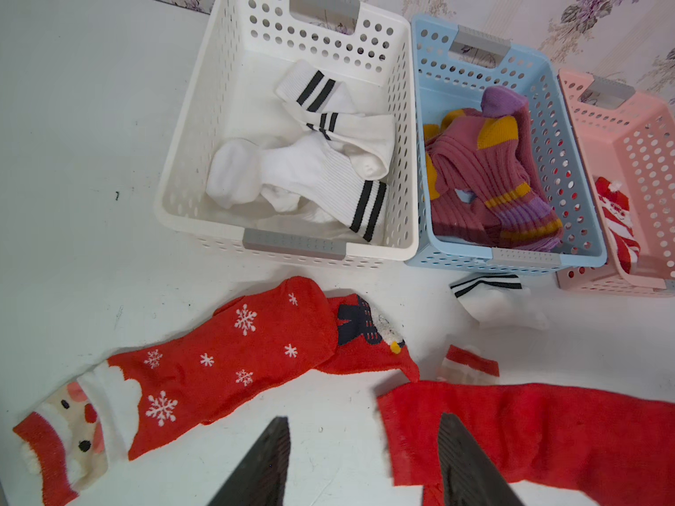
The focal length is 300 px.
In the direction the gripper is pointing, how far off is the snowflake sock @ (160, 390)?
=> The snowflake sock @ (160, 390) is 0.108 meters ahead.
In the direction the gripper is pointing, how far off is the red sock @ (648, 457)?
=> The red sock @ (648, 457) is 0.057 meters ahead.
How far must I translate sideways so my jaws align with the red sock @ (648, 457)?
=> Probably 0.183 meters to the right.
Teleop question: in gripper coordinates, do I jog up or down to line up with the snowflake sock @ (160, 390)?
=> It's down in the gripper's frame.
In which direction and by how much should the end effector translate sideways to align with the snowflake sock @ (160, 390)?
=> I'd say 0.165 meters to the left.
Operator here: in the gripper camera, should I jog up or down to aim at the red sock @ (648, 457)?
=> Down in the wrist-cam view.
